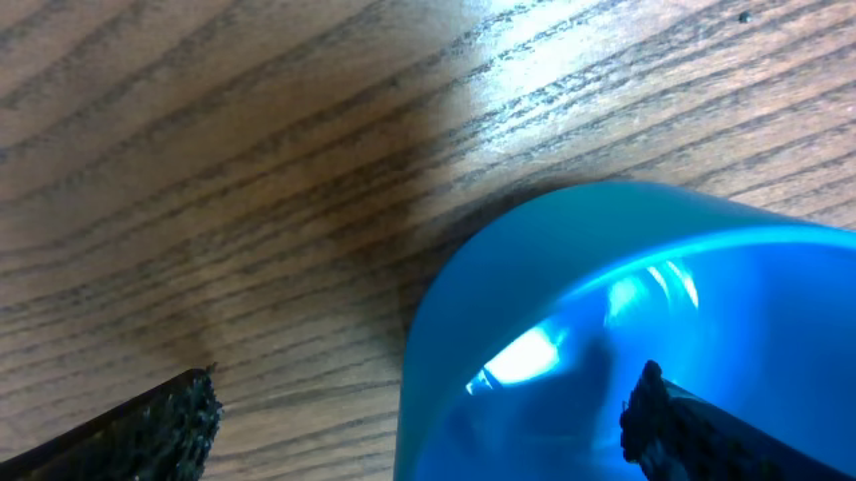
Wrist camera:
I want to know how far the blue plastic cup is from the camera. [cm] 10.5
